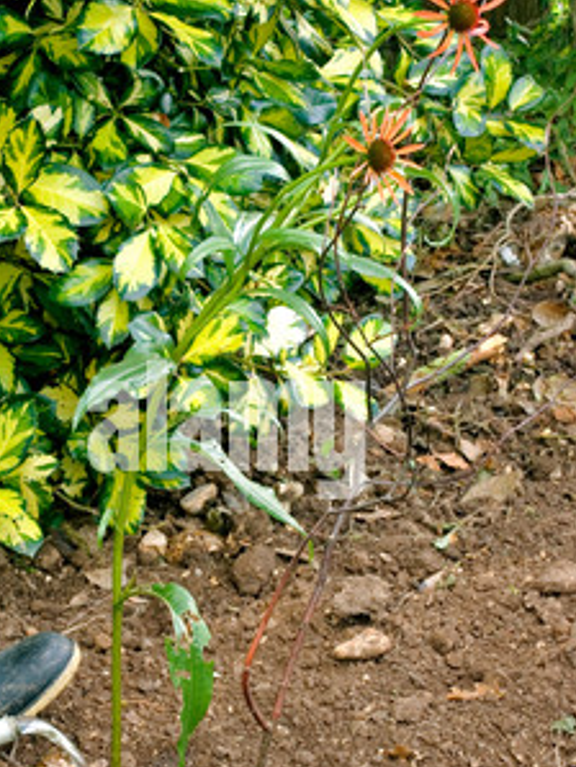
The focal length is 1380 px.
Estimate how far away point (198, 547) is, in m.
2.403
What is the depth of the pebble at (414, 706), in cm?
203.7
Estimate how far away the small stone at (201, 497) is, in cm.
248.0
